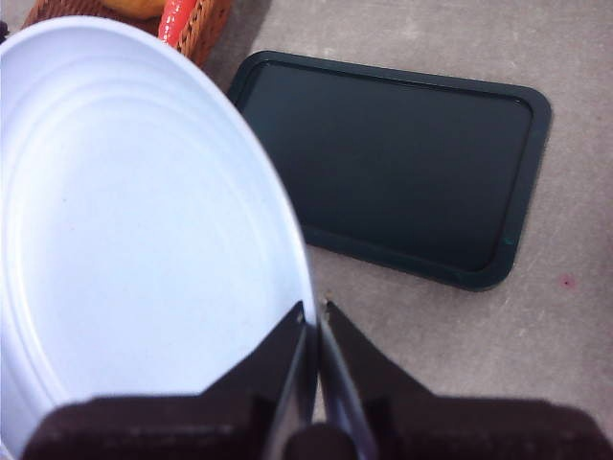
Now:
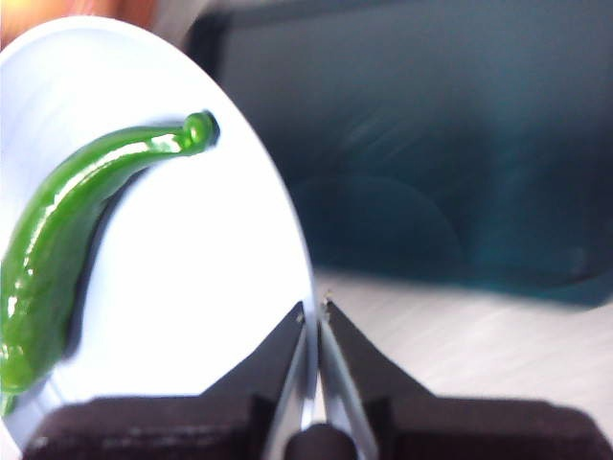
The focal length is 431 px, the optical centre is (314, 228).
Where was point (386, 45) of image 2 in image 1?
[389, 109]
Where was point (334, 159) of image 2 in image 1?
[337, 169]
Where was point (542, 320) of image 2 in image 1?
[448, 296]
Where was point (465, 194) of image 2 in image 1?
[418, 210]
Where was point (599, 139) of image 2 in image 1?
[502, 196]
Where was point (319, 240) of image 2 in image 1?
[312, 219]
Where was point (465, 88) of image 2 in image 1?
[432, 148]
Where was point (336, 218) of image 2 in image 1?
[329, 208]
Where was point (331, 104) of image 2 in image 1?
[344, 135]
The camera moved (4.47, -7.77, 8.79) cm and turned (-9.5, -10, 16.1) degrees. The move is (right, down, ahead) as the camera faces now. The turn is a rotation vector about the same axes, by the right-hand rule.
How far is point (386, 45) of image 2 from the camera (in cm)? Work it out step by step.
Match in image 1: (389, 109)
Lens distortion: small
With the camera's turn undone = (389, 109) rotated by (9.5, 10, -16.1) degrees = (425, -8)
Shift in y = -8 - 45 = -53 px
Pixels from centre = -8 - 228 = -236 px
Depth = (focal length * move down - pixels from centre * move ahead) / shift = (431 * (-7.77) - (-236) * 8.79) / (-53) = (-3348.87 - (-2074.44)) / (-53) = -1274.43 / (-53) = 24.0 cm
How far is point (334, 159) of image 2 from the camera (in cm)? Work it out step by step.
Match in image 1: (337, 169)
Lens distortion: small
With the camera's turn undone = (337, 169) rotated by (9.5, 10, -16.1) degrees = (386, 77)
Shift in y = 77 - 159 = -82 px
Pixels from centre = 77 - 228 = -151 px
Depth = (focal length * move down - pixels from centre * move ahead) / shift = (431 * (-7.77) - (-151) * 8.79) / (-82) = (-3348.87 - (-1327.29)) / (-82) = -2021.58 / (-82) = 24.7 cm
